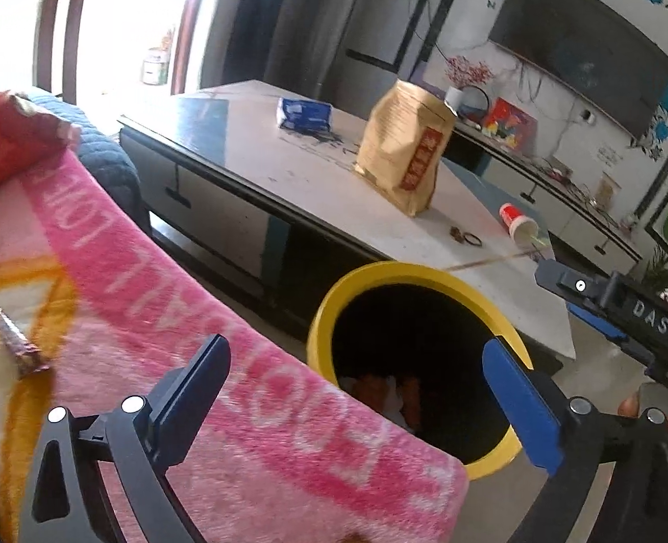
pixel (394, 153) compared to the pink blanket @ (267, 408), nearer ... pink blanket @ (267, 408)
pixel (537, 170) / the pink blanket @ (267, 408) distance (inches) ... 77
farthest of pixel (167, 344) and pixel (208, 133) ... pixel (208, 133)
